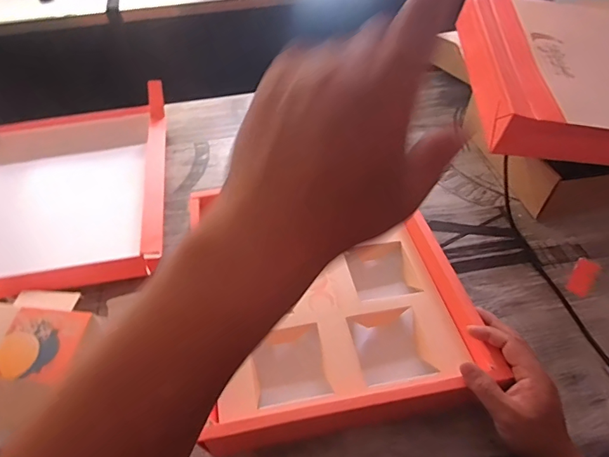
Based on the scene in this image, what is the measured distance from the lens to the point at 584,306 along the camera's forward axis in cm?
57.8

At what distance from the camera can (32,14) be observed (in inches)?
43.17

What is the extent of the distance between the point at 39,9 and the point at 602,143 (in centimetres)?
129.7

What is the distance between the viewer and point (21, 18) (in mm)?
1083

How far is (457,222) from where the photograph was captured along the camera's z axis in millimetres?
684

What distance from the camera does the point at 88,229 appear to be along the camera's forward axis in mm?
691

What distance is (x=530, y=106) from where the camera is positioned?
1.987 feet

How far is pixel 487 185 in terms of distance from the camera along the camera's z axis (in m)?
0.744

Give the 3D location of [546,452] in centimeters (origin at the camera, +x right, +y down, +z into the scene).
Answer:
(22.8, 21.2, 41.9)

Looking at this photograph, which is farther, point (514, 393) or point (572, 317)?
point (572, 317)

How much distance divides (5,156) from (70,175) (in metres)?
0.144

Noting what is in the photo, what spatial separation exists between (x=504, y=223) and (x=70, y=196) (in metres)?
0.732

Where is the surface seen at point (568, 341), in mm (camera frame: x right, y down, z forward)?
(324, 139, 547)

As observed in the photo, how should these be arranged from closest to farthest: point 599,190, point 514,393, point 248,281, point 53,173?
point 248,281
point 514,393
point 599,190
point 53,173

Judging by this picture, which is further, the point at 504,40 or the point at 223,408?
the point at 504,40

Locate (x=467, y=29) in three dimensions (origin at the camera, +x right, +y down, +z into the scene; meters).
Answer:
(0.293, -0.358, 0.791)

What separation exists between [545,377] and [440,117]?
1.922ft

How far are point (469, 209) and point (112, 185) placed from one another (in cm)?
61.6

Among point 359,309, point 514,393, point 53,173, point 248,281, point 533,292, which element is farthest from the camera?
point 53,173

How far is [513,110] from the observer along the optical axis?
1.925 feet

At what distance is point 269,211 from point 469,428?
1.387 ft

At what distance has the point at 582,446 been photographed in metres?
0.473
